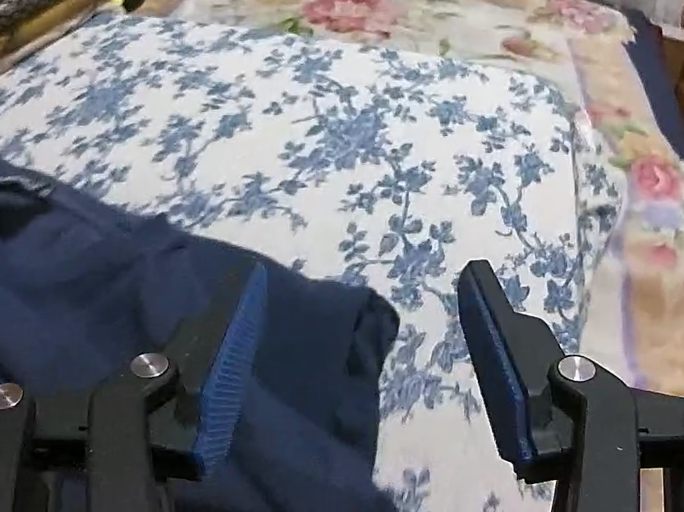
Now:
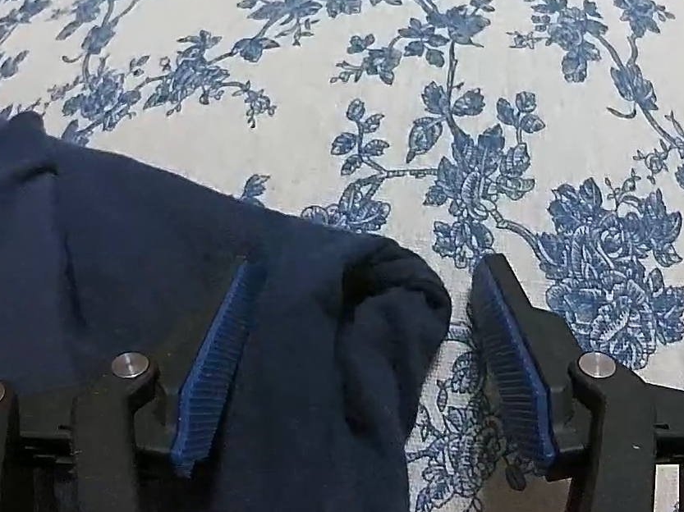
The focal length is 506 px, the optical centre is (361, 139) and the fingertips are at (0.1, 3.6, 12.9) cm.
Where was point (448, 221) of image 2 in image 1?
[398, 286]
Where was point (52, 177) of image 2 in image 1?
[188, 251]
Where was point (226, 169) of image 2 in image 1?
[282, 254]
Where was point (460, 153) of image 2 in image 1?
[407, 253]
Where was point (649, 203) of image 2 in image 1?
[511, 281]
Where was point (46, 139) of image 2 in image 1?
[170, 229]
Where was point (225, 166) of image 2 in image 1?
[281, 253]
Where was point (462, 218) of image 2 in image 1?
[406, 285]
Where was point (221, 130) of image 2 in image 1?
[276, 233]
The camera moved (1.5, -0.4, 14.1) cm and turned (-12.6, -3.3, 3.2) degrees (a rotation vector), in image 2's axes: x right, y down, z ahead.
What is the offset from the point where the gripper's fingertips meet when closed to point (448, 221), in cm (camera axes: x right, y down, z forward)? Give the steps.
In image 1: (398, 286)
Lens distortion: too large to triangulate
Depth by eye ≈ 13.9 cm
Right of the camera = (x - centre x) · depth / focal length = (448 - 361) · 13.9 / 506 = 2.4 cm
Down from the camera = (y - centre y) · depth / focal length = (221 - 139) · 13.9 / 506 = 2.3 cm
Offset = (right, down, depth) - fingertips = (2.4, 2.3, 13.9) - (0.1, 3.6, 12.9) = (2.3, -1.3, 1.0) cm
Is that point where the fingertips would close? maybe
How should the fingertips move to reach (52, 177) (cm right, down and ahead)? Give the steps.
In image 1: (188, 251)
Lens distortion: too large to triangulate
Depth by eye ≈ 13.7 cm
Right of the camera ≈ -9.7 cm
Down from the camera ≈ 1.2 cm
Offset = (right, down, depth) - fingertips = (-9.7, 1.2, 13.7) - (0.1, 3.6, 12.9) = (-9.8, -2.4, 0.8) cm
Is that point where the fingertips would close? no
